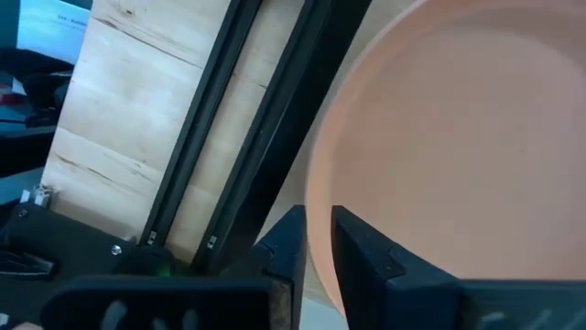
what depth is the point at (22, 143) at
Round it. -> 0.53 m
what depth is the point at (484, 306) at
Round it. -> 0.04 m
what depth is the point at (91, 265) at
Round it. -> 0.29 m
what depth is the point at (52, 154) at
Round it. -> 0.29 m
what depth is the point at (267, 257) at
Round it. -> 0.07 m
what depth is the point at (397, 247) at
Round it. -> 0.07 m
